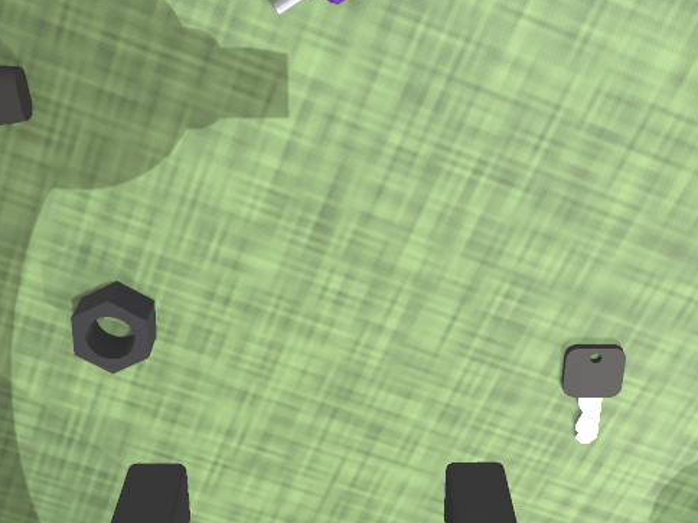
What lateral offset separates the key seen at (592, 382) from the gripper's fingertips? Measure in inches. 3.6 in to the right
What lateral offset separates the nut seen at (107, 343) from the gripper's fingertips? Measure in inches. 3.2 in to the left
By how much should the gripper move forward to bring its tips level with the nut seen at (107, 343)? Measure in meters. 0.176 m
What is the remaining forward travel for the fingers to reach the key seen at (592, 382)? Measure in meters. 0.178 m
